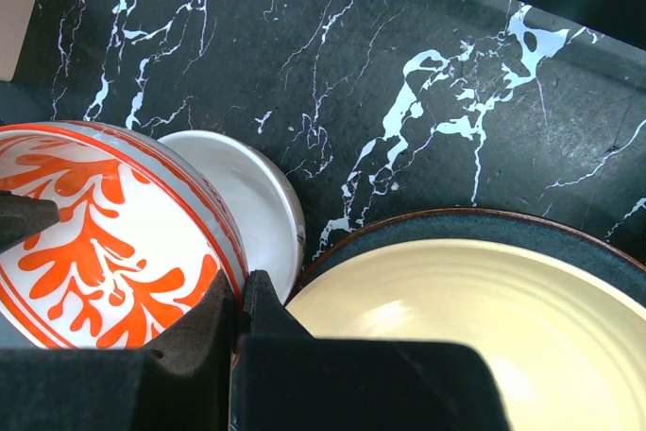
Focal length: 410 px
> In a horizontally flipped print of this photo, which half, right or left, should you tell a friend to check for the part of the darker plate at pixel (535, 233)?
left
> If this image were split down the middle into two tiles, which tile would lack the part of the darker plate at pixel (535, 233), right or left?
left
